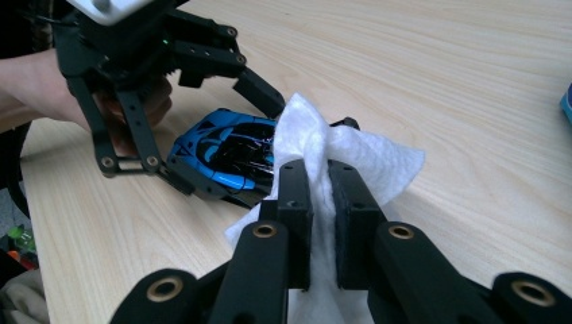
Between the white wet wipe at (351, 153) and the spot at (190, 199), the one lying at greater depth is the spot at (190, 199).
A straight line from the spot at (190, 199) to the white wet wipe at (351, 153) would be 14cm long.
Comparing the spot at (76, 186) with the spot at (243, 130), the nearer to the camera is the spot at (243, 130).
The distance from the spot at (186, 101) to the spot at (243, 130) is 12cm.
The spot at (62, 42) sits 16cm from the camera.
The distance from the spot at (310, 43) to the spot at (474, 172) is 21cm.
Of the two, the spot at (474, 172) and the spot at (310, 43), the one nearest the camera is the spot at (474, 172).
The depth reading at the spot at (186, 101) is 30cm.
